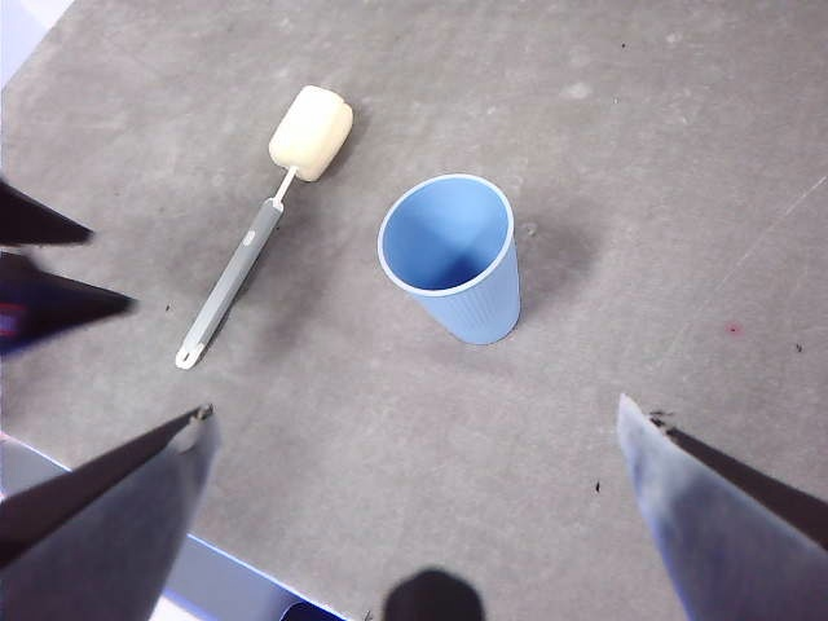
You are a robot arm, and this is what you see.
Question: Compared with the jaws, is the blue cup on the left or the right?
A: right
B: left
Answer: A: right

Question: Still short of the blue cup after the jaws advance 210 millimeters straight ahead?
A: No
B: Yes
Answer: B: Yes

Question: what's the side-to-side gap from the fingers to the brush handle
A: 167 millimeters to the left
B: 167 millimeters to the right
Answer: A: 167 millimeters to the left

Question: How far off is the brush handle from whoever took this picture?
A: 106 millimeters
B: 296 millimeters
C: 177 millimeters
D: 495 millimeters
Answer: D: 495 millimeters

